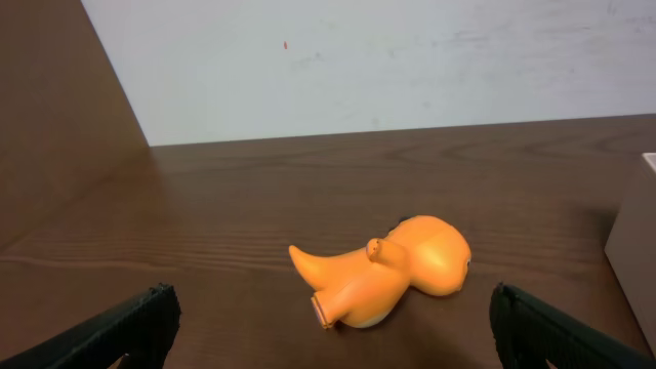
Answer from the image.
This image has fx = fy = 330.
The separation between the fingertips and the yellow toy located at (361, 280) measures 153 mm.
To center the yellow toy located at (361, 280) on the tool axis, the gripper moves 23 mm right and 97 mm down.
